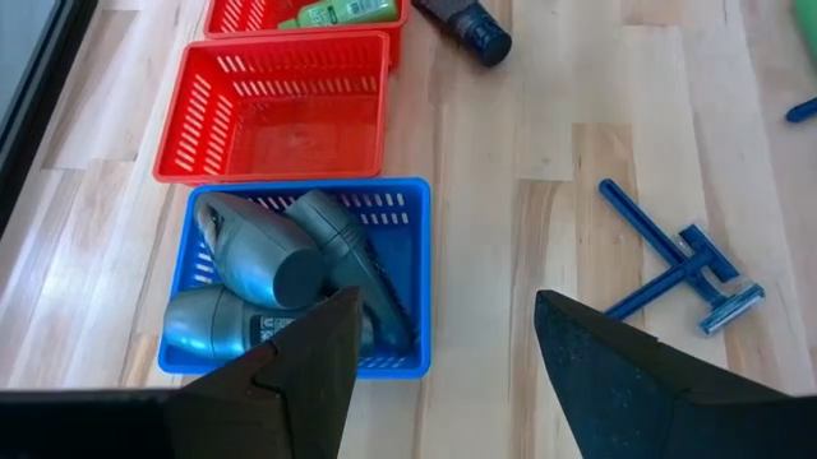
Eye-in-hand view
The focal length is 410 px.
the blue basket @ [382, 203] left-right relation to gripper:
left
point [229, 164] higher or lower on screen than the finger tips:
higher
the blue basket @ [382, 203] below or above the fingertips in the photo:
above
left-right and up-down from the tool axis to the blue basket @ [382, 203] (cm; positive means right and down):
(-3.1, 2.1)
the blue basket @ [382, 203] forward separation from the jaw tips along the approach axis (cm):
17.3
